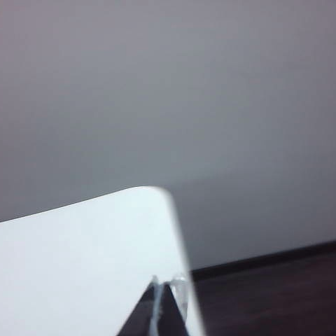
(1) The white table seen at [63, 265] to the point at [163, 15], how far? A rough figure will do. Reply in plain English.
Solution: Estimated: 54cm.
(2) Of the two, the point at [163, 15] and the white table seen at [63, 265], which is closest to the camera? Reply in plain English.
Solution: That would be the white table seen at [63, 265].
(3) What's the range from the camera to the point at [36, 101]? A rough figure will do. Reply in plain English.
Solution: I'd estimate 73cm.
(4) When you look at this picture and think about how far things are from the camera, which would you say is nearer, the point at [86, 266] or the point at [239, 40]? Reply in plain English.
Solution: The point at [86, 266] is closer.
